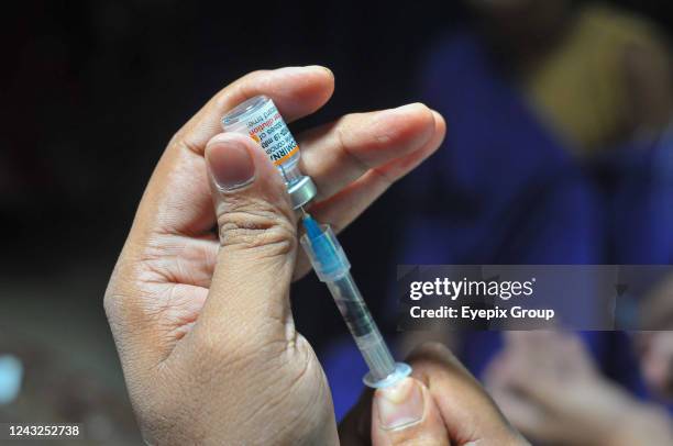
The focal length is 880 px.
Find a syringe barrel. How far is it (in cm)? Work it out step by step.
Pixel: (362, 327)
Edges: (339, 279), (387, 376)
Span in the image = √((387 − 339)² + (376 − 279)²) = 108 px
True span ≈ 3.4 cm
Distance = focal length × true span / span in the image = 880 × 3.4 / 108 = 27.7 cm
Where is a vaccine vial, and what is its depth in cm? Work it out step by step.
Pixel: (273, 143)
Edges: (243, 102), (311, 199)
Span in the image = √((311 − 243)² + (199 − 102)²) = 118 px
True span ≈ 3.5 cm
Distance = focal length × true span / span in the image = 880 × 3.5 / 118 = 26.1 cm
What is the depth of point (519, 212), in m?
0.392
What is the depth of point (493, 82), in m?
0.391
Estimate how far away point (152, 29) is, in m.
0.388
